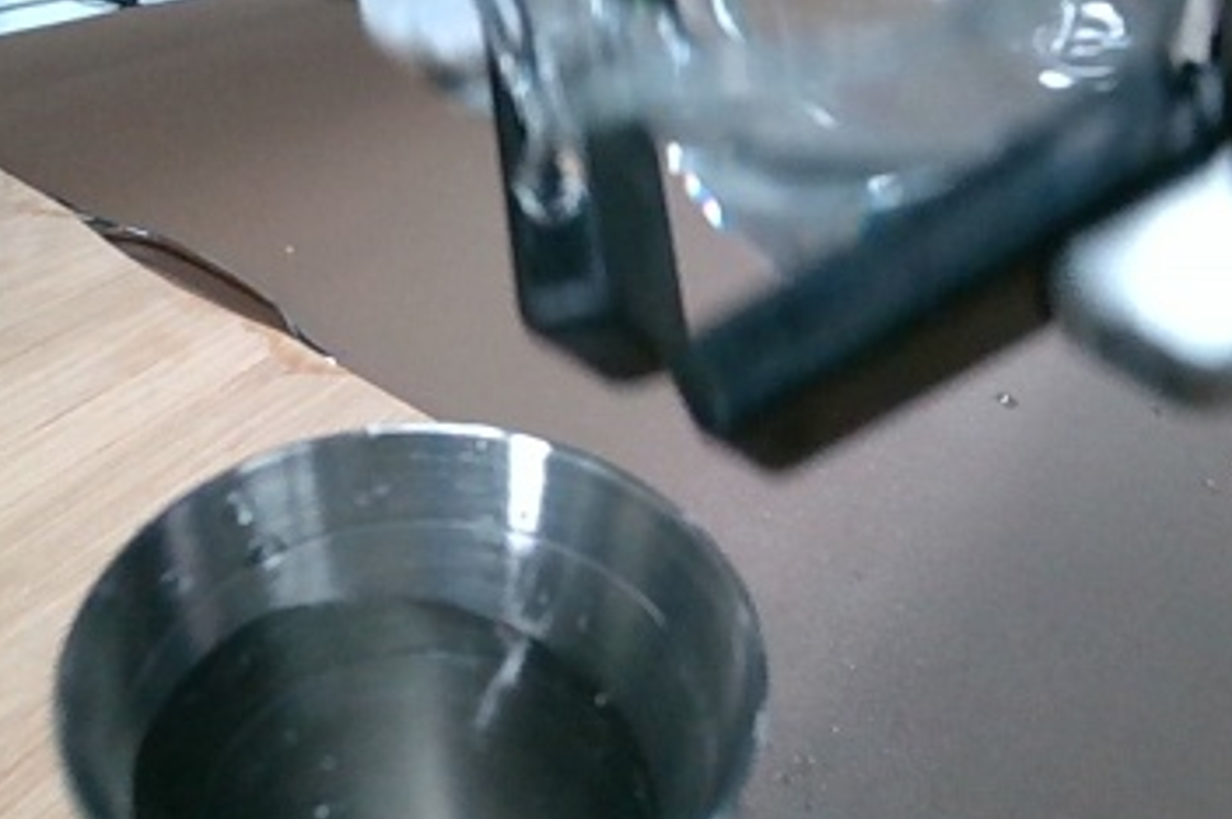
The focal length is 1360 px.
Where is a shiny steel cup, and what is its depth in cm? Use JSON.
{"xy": [407, 708], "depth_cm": 12.0}
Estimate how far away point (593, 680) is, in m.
0.120
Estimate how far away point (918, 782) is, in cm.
31.6
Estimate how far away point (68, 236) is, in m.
0.391
